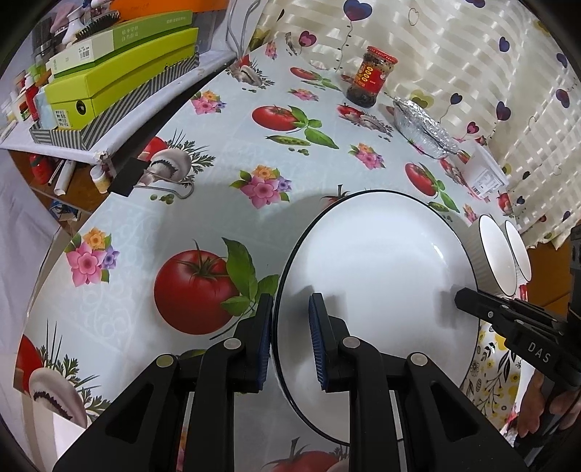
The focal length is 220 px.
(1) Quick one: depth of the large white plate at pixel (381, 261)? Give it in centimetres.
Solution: approx. 15.4 cm
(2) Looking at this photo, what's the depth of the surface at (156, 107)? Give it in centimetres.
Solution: approx. 26.1 cm
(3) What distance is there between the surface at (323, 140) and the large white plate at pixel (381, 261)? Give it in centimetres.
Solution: approx. 19.9 cm
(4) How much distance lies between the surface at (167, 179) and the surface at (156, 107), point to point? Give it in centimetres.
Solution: approx. 19.1 cm
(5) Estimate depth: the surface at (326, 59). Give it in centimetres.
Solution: approx. 42.9 cm
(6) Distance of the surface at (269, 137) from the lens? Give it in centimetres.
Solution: approx. 25.6 cm
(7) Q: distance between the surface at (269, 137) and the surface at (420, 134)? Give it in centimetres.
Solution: approx. 28.6 cm
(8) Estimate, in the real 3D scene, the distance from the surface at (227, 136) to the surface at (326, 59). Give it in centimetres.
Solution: approx. 43.5 cm
